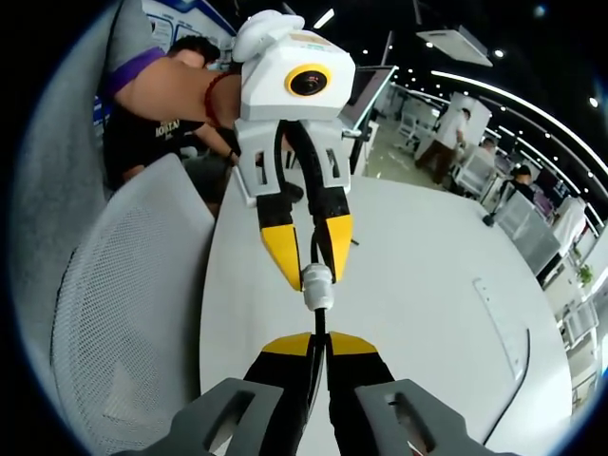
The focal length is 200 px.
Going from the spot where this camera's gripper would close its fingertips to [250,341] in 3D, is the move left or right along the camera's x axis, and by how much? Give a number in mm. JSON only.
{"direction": "left", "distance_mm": 85}

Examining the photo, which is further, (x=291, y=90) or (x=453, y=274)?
(x=453, y=274)

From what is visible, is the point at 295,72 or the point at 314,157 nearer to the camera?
the point at 295,72

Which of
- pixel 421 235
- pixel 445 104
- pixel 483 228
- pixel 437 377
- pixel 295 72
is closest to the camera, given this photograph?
pixel 295 72

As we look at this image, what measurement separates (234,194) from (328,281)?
399 millimetres

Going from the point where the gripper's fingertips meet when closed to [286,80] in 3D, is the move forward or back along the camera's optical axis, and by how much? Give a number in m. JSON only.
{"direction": "back", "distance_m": 0.029}

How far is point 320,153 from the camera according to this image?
147 mm

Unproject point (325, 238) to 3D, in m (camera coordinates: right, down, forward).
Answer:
(0.009, 0.002, 0.144)

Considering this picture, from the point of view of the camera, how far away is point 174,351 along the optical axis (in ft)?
0.601

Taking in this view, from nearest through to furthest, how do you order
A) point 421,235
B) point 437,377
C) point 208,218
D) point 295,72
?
1. point 295,72
2. point 437,377
3. point 208,218
4. point 421,235

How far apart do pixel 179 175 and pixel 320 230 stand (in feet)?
0.937

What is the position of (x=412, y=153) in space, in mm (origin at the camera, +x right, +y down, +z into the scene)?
(2215, -1825, 3797)

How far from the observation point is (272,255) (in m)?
0.136

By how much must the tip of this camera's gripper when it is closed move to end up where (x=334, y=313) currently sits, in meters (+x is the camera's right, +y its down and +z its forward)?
(0.029, 0.053, 0.156)

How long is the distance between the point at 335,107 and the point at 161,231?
269 mm

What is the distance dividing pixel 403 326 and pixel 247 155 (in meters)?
0.318

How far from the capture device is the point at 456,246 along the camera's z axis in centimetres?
47.3

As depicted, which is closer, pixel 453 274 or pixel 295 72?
pixel 295 72

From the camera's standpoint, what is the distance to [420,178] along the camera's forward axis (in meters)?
2.994

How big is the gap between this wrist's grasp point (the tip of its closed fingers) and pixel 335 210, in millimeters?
84

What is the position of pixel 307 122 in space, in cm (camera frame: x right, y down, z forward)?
(-0.4, -9.4, 14.7)

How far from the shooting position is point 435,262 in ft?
1.332

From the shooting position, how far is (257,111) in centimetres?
11.9

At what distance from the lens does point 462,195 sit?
228.7 cm

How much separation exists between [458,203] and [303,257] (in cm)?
76.8

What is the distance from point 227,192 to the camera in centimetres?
45.2

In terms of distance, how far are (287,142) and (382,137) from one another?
4.985m
